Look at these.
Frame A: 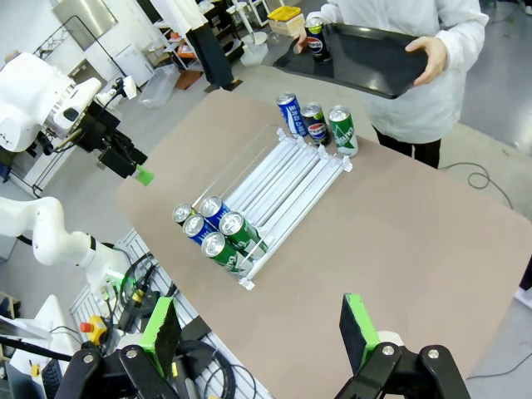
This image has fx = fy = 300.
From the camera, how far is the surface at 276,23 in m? 2.71
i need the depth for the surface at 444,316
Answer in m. 0.45
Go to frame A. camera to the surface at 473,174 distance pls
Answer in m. 1.38
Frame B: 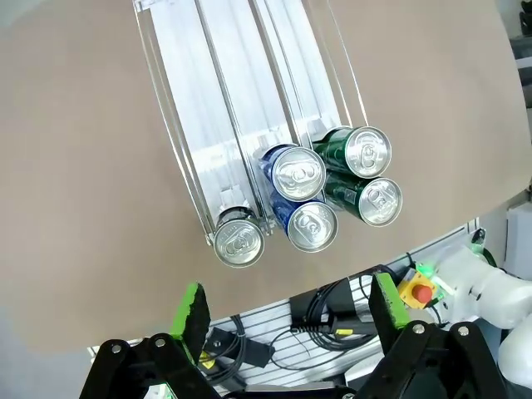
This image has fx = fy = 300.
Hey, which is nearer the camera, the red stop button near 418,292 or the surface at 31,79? surface at 31,79
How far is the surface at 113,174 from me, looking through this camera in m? 0.39
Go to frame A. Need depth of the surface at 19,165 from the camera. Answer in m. 3.18
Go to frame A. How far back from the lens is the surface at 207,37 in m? 2.05
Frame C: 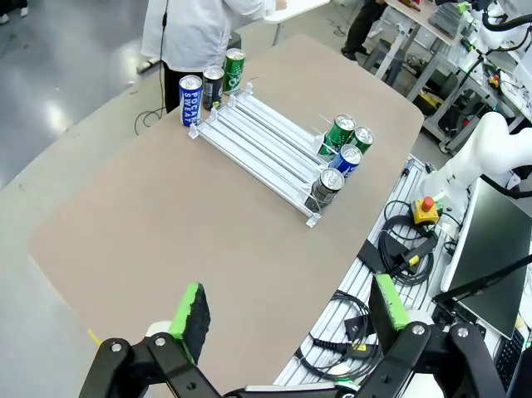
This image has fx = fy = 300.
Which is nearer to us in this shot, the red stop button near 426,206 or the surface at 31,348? red stop button near 426,206
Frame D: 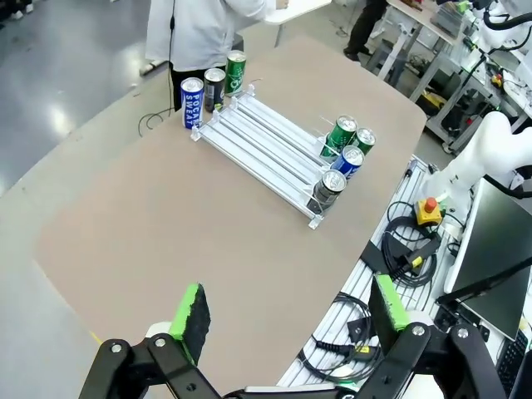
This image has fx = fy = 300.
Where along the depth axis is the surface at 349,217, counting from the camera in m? 0.72
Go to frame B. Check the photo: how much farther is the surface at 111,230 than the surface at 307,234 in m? 0.11
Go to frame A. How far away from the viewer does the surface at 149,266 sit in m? 0.90
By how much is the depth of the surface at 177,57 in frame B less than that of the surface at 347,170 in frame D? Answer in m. 0.27
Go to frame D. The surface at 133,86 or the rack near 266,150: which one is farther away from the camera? surface at 133,86
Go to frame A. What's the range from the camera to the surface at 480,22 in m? 0.43
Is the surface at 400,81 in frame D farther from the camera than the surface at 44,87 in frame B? yes
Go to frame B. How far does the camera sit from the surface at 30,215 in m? 0.38
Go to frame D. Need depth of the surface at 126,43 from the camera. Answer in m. 2.24
